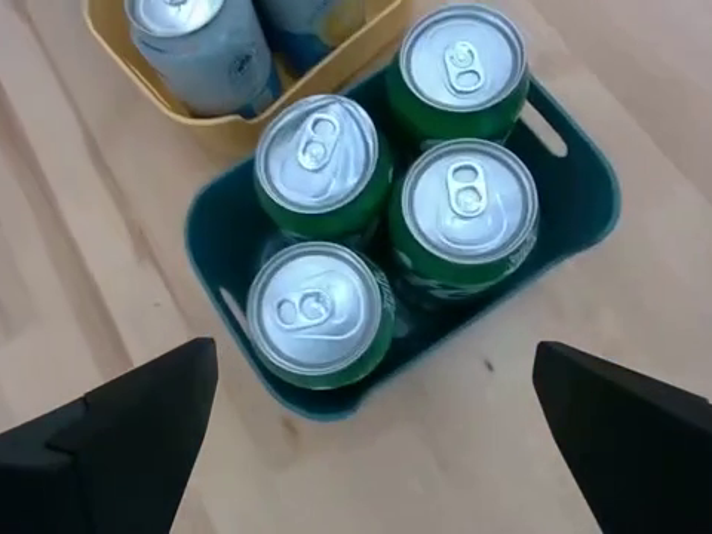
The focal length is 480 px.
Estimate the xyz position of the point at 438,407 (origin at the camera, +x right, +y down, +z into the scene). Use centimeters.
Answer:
(5.1, 8.8, 30.2)

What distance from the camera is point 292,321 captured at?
191mm

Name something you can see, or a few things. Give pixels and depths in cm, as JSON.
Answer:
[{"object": "green cans", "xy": [374, 353], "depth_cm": 19.3}]

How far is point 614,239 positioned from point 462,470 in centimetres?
17.7

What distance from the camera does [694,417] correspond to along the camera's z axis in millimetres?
71

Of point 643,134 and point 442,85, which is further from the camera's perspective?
point 643,134

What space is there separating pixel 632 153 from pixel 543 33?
0.353 ft

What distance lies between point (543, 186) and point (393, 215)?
0.111 metres

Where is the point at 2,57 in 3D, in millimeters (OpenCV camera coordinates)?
(-294, -175, 381)

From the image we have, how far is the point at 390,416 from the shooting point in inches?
11.90

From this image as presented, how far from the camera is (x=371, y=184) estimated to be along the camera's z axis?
202mm

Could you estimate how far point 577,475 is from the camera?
3.65 inches

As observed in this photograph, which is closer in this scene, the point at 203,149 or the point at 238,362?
the point at 238,362

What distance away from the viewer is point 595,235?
243 mm

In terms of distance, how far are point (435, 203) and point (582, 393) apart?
0.118m

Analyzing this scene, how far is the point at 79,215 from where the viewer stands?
1.136 feet

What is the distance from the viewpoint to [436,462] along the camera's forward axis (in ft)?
0.968
